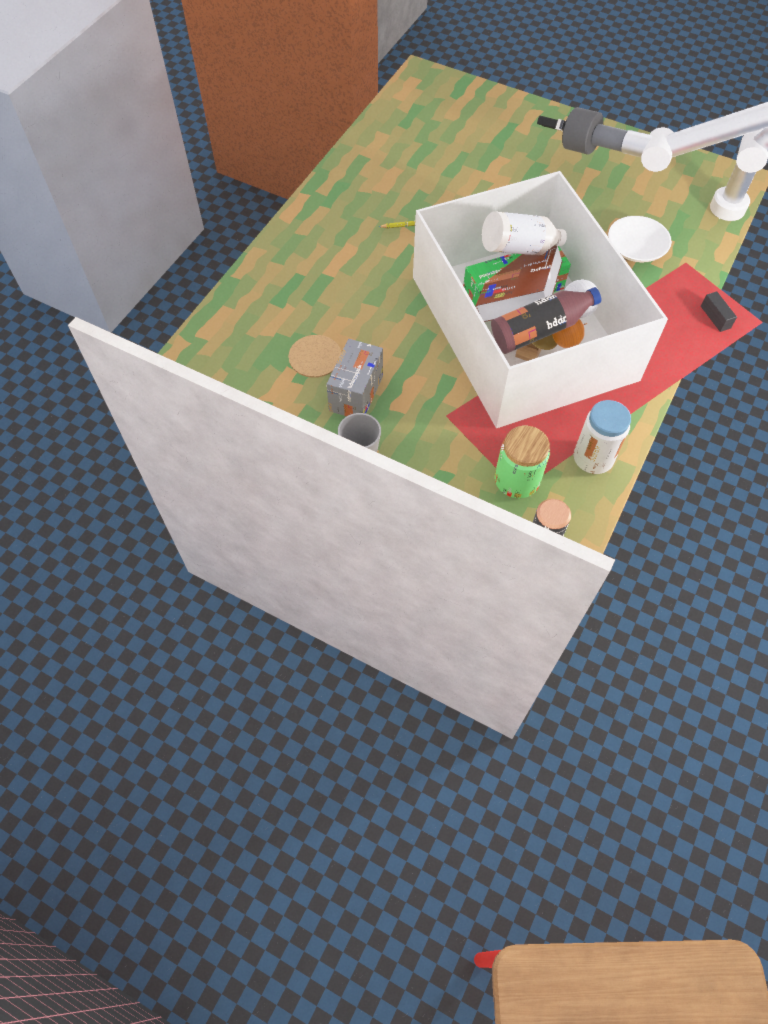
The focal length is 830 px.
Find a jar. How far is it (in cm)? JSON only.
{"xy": [602, 436], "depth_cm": 136.0}
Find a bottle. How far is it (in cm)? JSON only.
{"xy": [542, 318], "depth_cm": 139.5}
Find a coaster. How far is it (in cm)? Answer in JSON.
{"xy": [314, 356], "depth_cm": 157.9}
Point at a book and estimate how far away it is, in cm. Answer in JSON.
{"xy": [519, 284], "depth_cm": 151.5}
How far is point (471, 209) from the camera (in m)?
1.580
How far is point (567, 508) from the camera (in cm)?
127.2
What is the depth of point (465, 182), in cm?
182.1
